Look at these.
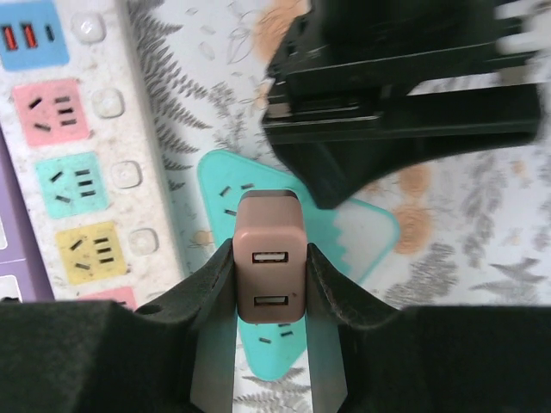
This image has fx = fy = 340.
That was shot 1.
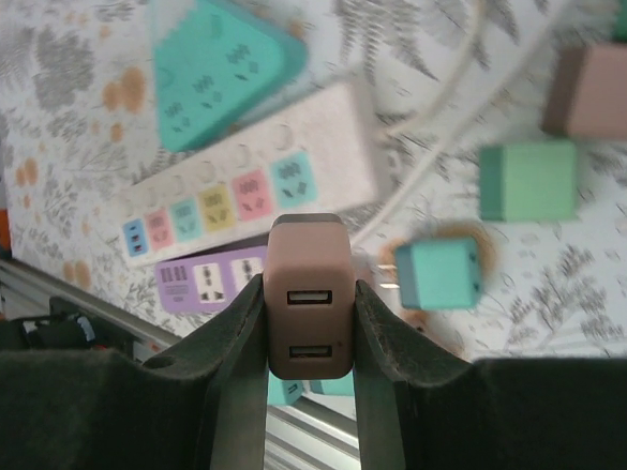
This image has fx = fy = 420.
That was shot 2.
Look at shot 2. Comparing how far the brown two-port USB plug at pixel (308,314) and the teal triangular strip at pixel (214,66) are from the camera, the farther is the teal triangular strip.
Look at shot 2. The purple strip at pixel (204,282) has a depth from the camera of 366 mm.
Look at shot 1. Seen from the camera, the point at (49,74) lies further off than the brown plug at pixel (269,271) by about 67 mm.
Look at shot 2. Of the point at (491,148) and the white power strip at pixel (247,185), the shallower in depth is the point at (491,148).
